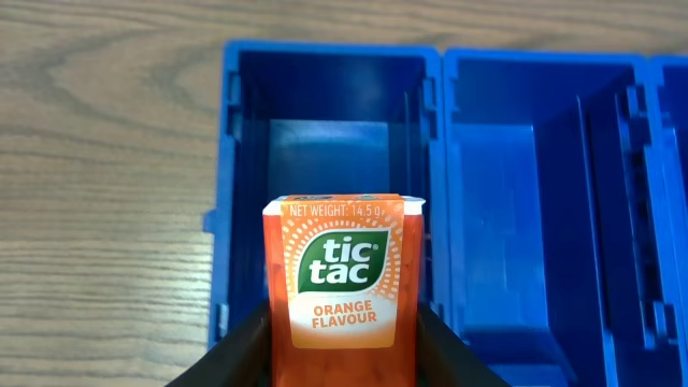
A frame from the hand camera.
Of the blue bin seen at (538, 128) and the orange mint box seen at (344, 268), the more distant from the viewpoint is the blue bin.
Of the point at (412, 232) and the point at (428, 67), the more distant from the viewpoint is the point at (428, 67).
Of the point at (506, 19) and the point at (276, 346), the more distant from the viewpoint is the point at (506, 19).
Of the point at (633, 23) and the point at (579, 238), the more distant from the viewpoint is the point at (633, 23).
